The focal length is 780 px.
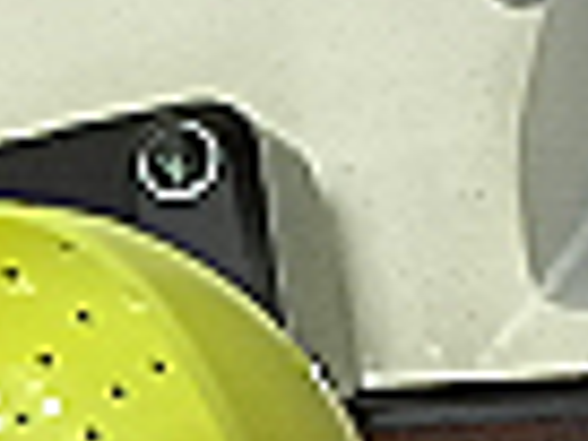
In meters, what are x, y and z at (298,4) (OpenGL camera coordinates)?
(0.001, 0.233, -0.876)

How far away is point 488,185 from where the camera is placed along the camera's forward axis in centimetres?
77.6

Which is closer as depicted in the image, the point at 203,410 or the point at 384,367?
the point at 203,410

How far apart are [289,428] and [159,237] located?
14.03 inches

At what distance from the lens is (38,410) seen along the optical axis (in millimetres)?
203

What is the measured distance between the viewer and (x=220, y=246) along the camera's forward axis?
49.2 centimetres

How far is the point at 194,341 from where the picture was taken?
0.16 meters

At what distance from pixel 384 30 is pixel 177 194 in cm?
41.8

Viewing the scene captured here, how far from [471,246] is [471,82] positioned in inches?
6.66

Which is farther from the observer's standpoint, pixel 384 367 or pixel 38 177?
pixel 384 367

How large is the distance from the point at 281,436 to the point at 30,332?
8.9 cm

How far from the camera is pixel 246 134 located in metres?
0.52

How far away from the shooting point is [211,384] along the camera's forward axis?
15.0 cm

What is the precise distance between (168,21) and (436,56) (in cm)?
29.9

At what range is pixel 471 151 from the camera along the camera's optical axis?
79.0 cm

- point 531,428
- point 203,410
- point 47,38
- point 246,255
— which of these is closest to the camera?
point 203,410

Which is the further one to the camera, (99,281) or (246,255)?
(246,255)

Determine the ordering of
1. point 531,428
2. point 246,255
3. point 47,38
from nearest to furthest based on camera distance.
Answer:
point 246,255 → point 531,428 → point 47,38

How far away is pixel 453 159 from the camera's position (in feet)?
2.60

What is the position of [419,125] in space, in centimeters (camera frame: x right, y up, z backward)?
(12.0, 9.2, -80.8)

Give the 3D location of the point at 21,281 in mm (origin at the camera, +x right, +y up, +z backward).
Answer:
(-70, -15, -194)

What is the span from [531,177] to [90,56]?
50.1cm

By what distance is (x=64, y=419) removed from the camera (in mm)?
202
